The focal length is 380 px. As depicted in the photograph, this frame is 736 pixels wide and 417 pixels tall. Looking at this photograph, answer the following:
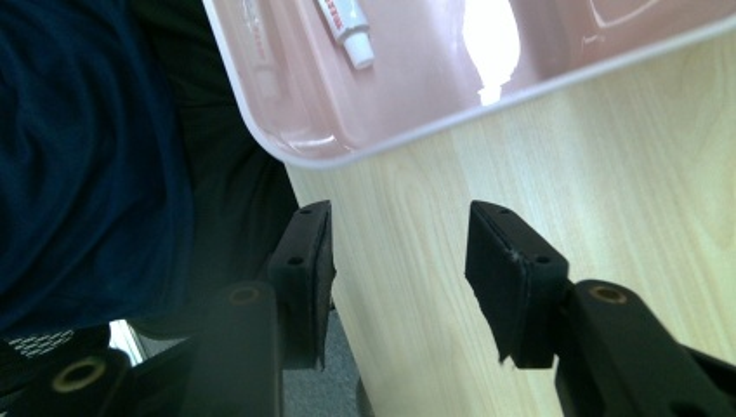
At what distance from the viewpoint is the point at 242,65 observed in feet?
0.423

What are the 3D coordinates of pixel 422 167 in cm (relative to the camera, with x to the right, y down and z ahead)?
(3.6, -2.7, 24.9)

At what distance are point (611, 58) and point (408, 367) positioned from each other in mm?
239

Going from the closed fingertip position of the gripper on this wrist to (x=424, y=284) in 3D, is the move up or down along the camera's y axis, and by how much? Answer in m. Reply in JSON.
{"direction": "down", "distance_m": 0.046}

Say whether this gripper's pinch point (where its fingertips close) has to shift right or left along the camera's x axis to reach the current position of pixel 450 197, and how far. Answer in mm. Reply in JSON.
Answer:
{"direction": "right", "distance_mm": 46}

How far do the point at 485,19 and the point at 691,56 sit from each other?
4.77 inches

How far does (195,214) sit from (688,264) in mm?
358

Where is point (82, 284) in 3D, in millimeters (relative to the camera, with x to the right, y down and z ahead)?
(-233, 62, 306)

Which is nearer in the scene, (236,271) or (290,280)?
(290,280)

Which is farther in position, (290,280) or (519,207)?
(519,207)

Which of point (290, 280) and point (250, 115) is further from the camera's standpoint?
point (250, 115)

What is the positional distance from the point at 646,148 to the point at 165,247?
356 mm

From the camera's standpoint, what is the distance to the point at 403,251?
0.258 m

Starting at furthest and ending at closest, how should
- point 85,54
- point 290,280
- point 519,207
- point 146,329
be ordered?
1. point 146,329
2. point 85,54
3. point 519,207
4. point 290,280

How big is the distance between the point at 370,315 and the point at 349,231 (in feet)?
0.204

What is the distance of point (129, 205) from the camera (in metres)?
0.296

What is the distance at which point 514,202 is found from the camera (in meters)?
0.244

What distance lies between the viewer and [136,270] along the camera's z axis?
0.312 meters

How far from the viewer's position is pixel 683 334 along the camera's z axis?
24.1 centimetres

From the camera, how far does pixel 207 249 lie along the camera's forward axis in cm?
32.3

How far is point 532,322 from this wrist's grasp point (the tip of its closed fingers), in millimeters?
48

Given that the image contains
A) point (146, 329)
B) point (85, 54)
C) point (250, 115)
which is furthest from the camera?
point (146, 329)

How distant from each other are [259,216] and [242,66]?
20.6cm

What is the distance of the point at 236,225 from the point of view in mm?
320

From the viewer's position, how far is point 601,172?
0.235m

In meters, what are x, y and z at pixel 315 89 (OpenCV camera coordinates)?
(-0.034, -0.077, 0.244)

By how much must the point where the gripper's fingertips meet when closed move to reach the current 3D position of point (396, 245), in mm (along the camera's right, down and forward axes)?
(11, 19, 145)
